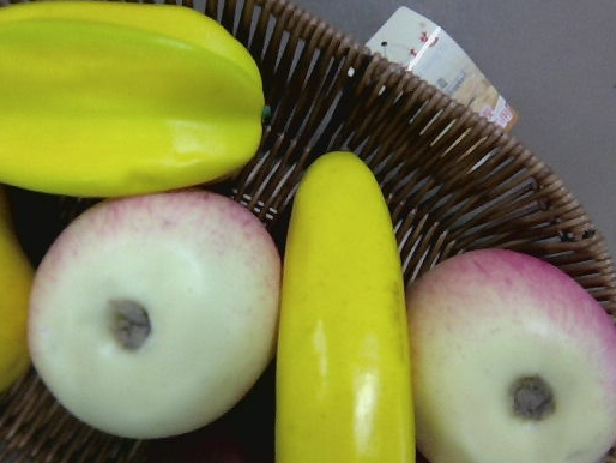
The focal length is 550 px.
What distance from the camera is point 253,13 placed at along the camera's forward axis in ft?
0.631

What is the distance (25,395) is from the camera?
222mm

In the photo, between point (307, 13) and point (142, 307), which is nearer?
point (142, 307)

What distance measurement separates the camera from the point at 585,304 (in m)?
0.168

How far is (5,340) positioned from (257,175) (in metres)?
0.104

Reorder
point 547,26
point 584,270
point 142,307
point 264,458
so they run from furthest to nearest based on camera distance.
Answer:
point 547,26 > point 584,270 > point 264,458 > point 142,307

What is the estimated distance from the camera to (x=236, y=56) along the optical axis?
176 millimetres

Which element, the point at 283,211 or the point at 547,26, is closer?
the point at 283,211

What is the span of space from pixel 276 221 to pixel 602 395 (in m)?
0.128

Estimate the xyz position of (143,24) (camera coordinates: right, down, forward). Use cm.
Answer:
(-5.0, -6.3, 17.1)

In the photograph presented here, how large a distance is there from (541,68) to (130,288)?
0.198 meters

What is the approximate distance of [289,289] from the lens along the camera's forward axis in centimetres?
16.3

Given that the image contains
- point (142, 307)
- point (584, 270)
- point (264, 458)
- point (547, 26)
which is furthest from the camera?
point (547, 26)

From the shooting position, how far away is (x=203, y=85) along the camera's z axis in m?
0.164

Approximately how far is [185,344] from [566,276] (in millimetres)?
123

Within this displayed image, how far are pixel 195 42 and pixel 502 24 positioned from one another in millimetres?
143

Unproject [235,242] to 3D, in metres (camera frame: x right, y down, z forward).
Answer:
(-0.021, 0.003, 0.162)

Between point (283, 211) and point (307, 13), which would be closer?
point (307, 13)

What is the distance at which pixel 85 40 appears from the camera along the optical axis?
0.513 ft

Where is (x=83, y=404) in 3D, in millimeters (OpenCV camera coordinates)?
(-61, 47, 154)

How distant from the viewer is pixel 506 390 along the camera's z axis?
0.158 m

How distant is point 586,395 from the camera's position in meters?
0.158

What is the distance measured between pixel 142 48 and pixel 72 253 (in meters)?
0.060
